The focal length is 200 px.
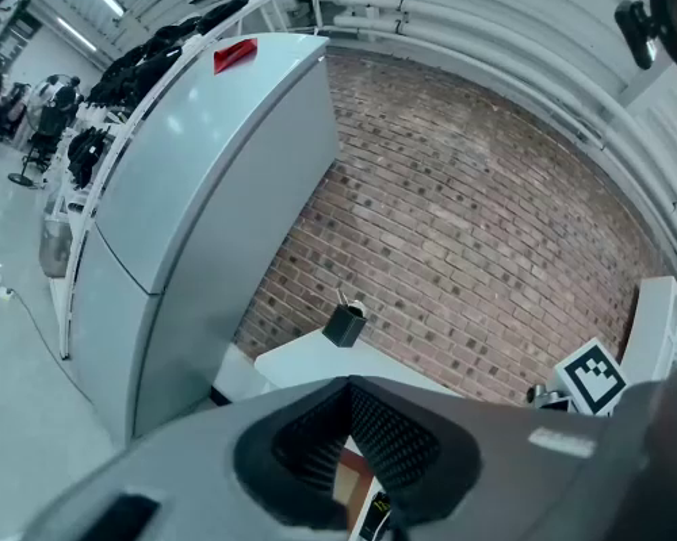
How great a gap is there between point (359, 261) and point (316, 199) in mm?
391

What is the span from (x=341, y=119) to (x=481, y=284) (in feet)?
3.831

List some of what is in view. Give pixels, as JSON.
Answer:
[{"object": "drawer", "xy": [348, 469]}]

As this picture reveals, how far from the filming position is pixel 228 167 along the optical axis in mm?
438

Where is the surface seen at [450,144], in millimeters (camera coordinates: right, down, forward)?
(599, -692, 928)

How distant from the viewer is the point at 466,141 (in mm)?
915

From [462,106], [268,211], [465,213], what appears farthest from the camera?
[462,106]

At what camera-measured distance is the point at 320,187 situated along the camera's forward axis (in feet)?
3.321

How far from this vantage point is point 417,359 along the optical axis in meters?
0.833

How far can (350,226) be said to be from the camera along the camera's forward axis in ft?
3.150

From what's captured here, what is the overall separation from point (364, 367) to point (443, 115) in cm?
137.1

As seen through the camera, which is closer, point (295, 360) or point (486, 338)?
point (295, 360)

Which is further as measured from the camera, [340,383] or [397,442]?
[340,383]

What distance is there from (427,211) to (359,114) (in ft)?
2.359

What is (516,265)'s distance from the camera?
2.634ft

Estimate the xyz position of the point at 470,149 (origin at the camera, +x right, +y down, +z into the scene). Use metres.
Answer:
(0.712, -0.667, 0.907)

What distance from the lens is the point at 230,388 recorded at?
91.5cm

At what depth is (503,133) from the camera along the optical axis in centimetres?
88.4
